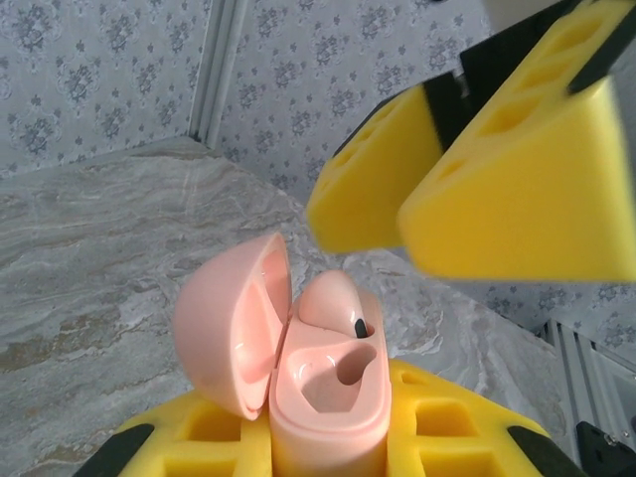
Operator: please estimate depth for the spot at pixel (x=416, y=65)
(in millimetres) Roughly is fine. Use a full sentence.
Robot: Relative to the camera, the spot at pixel (x=416, y=65) sits at a depth of 593 mm.
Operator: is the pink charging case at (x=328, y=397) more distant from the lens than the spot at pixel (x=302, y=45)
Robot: nope
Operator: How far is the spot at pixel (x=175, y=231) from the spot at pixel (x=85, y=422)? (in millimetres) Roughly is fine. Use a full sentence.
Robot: A straight line from the spot at pixel (x=175, y=231) to the spot at pixel (x=85, y=422) would be 254 mm long.
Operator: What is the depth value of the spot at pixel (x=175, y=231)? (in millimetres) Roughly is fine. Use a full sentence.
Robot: The distance from the camera to the spot at pixel (x=175, y=231) is 493 mm.
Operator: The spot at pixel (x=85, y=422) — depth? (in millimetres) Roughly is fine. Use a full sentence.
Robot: The estimated depth of the spot at pixel (x=85, y=422) from the camera is 285 mm.
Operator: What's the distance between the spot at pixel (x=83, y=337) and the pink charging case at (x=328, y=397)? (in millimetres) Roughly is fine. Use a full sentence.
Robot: The vector from the spot at pixel (x=83, y=337) to the pink charging case at (x=328, y=397) has a length of 344 mm.
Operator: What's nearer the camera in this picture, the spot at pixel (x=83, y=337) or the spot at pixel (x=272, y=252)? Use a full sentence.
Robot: Comparing the spot at pixel (x=83, y=337) with the spot at pixel (x=272, y=252), the nearer to the camera is the spot at pixel (x=272, y=252).
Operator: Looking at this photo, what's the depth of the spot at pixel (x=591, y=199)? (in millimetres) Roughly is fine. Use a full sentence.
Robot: The spot at pixel (x=591, y=199) sits 63 mm from the camera.
